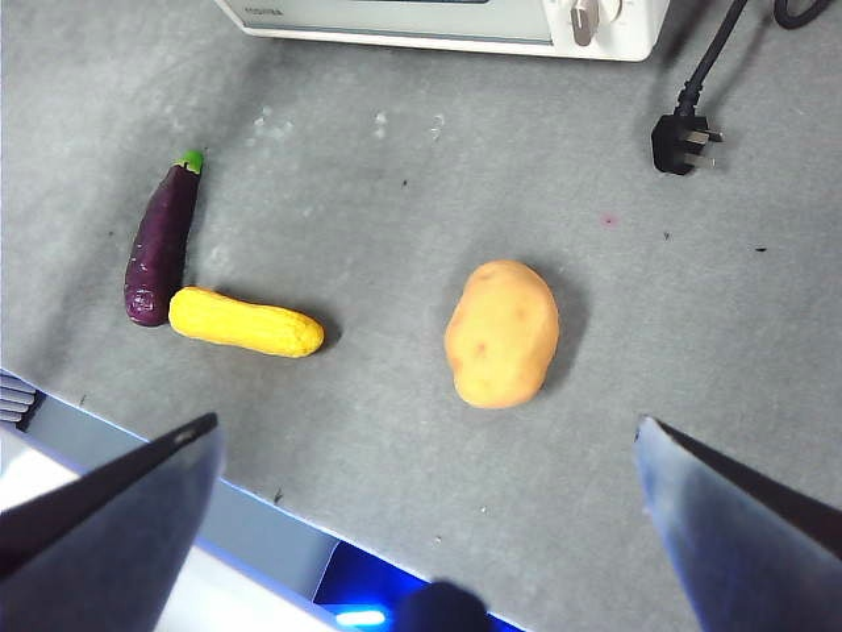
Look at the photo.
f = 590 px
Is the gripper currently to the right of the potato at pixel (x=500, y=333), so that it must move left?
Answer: nope
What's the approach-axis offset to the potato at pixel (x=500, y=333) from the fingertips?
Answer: I'd say 193 millimeters.
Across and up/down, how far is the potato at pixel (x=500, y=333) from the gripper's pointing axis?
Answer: Shift 40 millimeters right and 59 millimeters down.
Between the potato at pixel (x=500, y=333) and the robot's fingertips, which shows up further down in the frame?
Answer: The robot's fingertips are further down in the frame.
